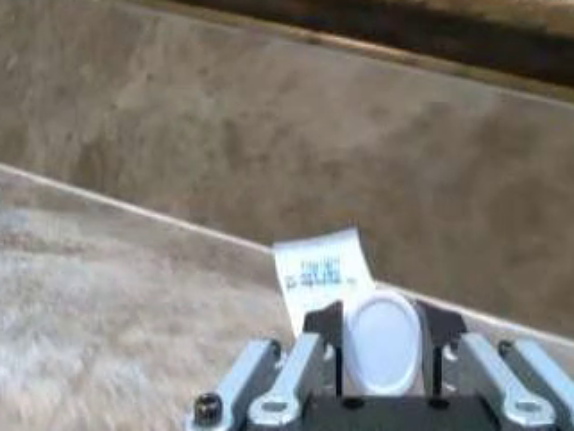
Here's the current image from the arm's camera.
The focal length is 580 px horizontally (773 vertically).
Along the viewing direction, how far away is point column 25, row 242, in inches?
17 inches
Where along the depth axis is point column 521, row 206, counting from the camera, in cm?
38 centimetres
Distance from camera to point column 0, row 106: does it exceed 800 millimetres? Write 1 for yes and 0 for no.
0
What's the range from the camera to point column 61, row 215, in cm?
47 centimetres
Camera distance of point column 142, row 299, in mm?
380 millimetres
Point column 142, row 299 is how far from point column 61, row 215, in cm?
13 centimetres
